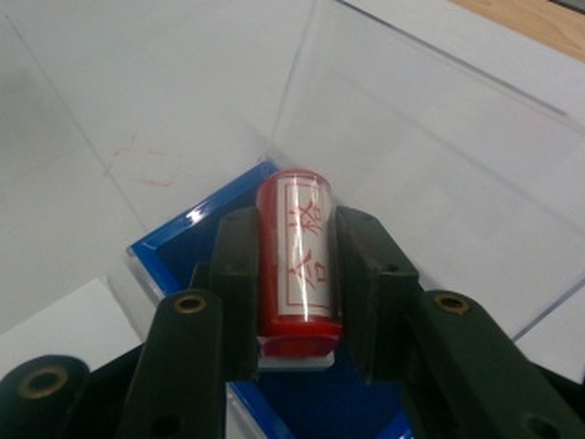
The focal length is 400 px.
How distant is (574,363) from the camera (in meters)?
0.173

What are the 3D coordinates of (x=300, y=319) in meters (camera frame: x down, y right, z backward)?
(0.021, 0.002, -0.084)

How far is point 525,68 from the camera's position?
0.286 meters

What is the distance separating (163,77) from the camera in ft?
0.905

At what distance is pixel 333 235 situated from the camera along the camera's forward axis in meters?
0.099

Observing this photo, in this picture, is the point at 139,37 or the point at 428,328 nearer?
the point at 428,328

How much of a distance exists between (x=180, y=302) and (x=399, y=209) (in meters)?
0.160

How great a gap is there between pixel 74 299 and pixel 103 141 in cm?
10.7

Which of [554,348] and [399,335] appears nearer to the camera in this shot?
[399,335]

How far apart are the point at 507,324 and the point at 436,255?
0.041 m

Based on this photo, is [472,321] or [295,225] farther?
[295,225]

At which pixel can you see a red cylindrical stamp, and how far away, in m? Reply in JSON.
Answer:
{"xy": [298, 262], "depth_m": 0.090}

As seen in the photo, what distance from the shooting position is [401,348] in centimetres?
7.7

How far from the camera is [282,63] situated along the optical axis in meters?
0.286

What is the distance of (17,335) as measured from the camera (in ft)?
0.551

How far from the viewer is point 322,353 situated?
0.093 metres

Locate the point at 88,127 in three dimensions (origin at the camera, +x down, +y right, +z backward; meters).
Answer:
(-0.060, -0.133, -0.248)

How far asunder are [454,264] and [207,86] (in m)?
0.191
